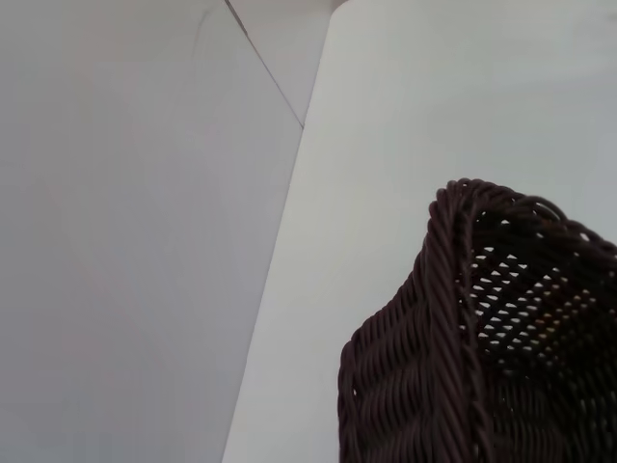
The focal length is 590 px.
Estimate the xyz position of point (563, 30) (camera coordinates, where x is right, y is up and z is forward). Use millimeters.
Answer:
(222, 173, 503)

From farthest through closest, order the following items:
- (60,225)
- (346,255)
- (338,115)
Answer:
1. (338,115)
2. (346,255)
3. (60,225)

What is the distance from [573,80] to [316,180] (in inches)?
9.45

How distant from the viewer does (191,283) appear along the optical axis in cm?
44.3

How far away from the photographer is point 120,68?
15.68 inches

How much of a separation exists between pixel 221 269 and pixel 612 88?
332 mm

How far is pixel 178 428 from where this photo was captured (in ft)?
1.306

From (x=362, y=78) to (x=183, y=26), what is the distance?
224 millimetres

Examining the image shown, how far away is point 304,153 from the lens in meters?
0.617

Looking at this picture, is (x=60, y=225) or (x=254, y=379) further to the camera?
(x=254, y=379)

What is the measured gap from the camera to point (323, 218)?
1.810 feet

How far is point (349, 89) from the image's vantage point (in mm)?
630

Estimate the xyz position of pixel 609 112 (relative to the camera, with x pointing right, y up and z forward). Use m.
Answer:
(0.226, 0.090, 0.436)

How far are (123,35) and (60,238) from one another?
0.153 meters

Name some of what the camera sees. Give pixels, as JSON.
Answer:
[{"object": "basket", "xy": [462, 367]}]

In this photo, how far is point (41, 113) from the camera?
1.105 feet

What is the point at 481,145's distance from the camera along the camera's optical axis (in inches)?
19.01

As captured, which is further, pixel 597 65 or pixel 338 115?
pixel 338 115
